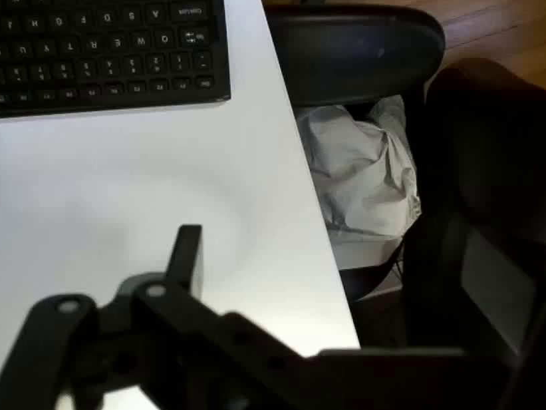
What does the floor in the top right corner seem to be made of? The floor seems to be made of wood.
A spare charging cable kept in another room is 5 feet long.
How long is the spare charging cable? 5 feet
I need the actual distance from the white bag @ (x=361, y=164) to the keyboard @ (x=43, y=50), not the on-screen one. About 42.6 cm.
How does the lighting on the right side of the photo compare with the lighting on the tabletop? The right side is dark and shadowy, while the tabletop is brightly lit.
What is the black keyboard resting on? The keyboard is resting on the white tabletop.
